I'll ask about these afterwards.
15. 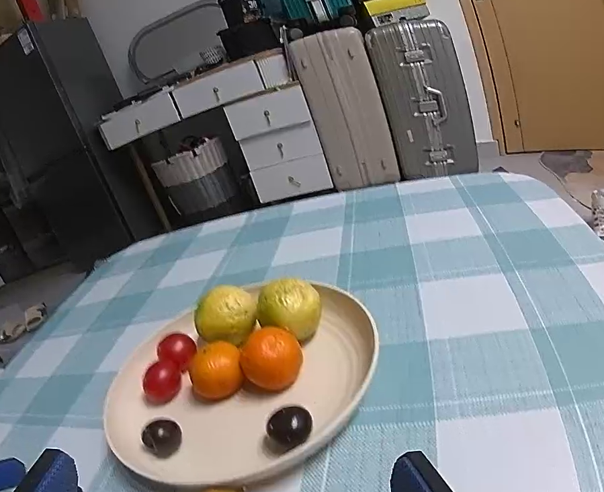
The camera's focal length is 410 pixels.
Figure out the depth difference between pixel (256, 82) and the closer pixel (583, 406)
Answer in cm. 146.5
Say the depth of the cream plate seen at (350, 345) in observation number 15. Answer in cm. 27.9
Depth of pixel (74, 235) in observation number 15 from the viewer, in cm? 205.0
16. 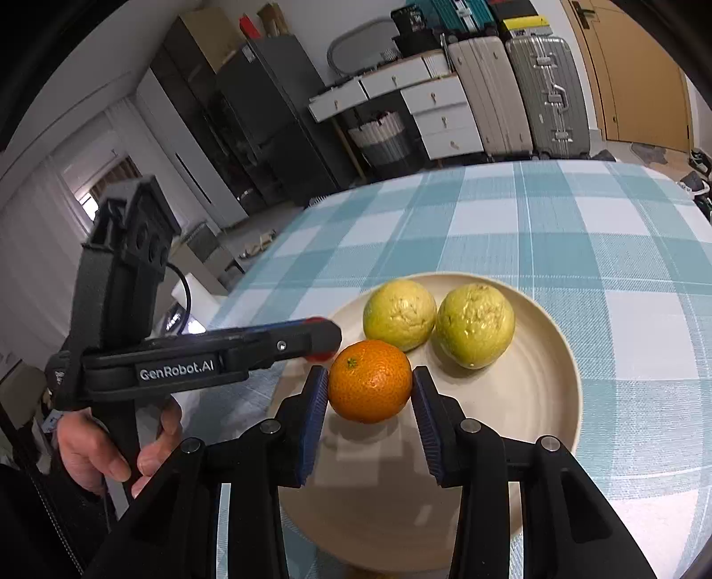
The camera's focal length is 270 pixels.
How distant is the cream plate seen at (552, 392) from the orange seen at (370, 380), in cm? 10.2
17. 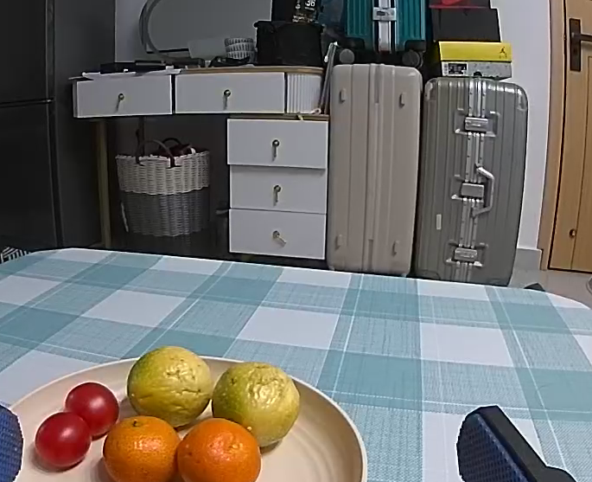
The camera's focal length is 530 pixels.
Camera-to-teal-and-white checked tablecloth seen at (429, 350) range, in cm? 41.4
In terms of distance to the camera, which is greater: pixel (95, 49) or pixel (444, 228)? pixel (95, 49)
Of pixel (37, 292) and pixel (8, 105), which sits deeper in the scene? pixel (8, 105)
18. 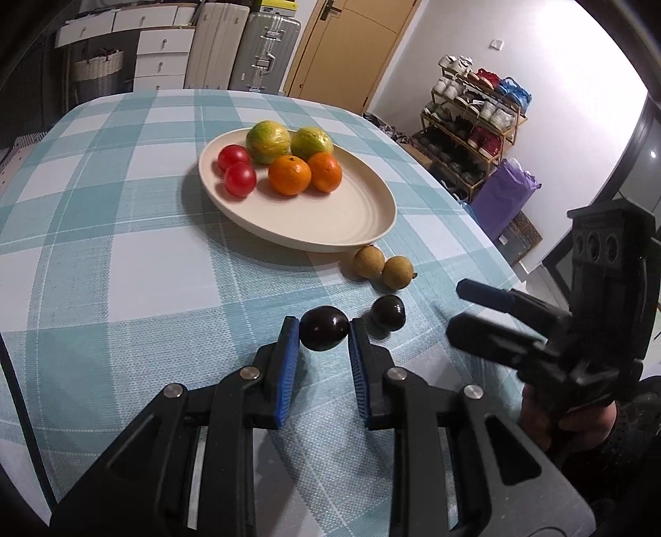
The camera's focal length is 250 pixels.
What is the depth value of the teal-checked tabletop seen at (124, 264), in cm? 13.4
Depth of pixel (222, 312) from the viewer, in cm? 14.4
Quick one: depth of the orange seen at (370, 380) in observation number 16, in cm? 11.3
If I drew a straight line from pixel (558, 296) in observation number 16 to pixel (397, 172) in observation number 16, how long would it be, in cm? 166.2
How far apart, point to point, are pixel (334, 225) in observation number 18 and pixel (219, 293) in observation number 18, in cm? 12.1
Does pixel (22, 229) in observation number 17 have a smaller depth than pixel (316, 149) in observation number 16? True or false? false
